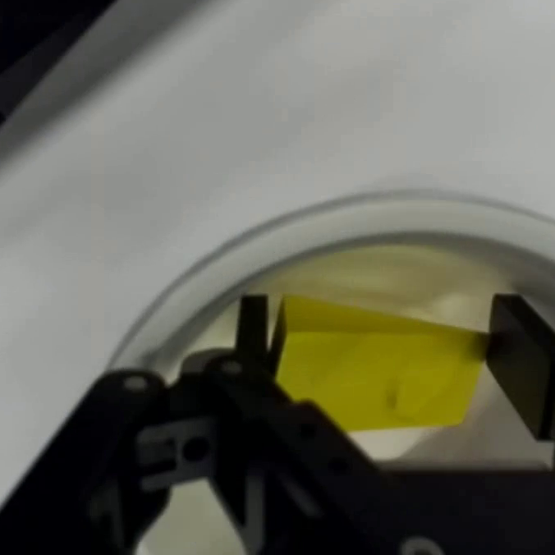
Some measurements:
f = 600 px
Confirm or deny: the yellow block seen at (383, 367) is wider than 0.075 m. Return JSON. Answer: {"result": false}
